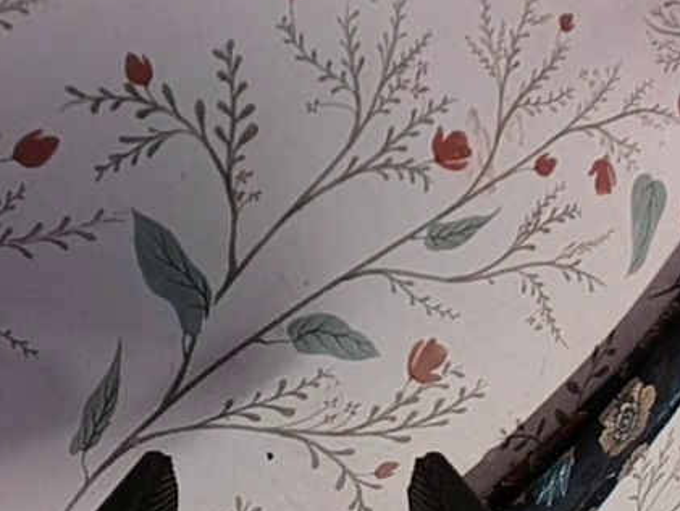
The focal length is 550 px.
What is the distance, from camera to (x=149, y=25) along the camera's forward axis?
106mm

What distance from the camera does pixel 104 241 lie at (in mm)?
108

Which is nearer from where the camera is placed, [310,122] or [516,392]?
[310,122]

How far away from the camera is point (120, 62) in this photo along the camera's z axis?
0.344 feet

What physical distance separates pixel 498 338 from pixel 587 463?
48mm

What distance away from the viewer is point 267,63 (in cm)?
11.6

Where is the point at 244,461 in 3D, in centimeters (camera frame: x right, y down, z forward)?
(-2.2, 4.9, 12.4)

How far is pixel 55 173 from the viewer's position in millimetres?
103

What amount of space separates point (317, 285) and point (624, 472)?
12.2 cm

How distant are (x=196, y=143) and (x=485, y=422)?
10.6 centimetres

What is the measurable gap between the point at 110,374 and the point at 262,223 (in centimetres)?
4.7

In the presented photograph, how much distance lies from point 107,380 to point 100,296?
0.02 m

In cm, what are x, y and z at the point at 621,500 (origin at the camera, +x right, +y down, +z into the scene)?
(10.5, 9.2, 17.5)

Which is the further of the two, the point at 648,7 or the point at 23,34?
the point at 648,7

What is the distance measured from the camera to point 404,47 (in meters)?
0.13

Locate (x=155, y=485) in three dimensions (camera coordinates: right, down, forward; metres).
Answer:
(-0.029, 0.039, 0.082)

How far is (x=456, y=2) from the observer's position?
5.14 inches

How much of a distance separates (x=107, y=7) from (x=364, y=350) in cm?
9.8

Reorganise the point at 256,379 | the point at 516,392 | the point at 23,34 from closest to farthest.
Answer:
the point at 23,34 < the point at 256,379 < the point at 516,392

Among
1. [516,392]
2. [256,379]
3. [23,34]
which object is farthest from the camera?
[516,392]

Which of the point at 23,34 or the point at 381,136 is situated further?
the point at 381,136

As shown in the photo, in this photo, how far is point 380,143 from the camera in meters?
0.13

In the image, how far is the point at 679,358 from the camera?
0.15m
